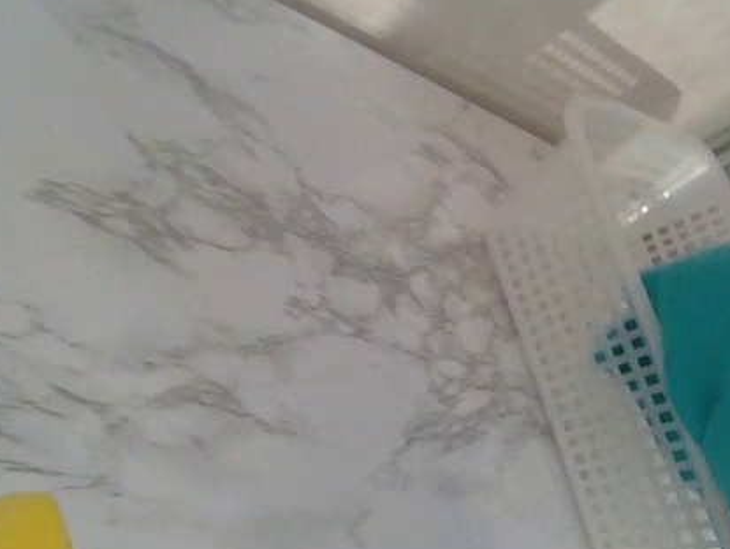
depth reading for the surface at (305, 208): 365mm
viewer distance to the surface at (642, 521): 368mm
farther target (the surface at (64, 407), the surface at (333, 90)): The surface at (333, 90)
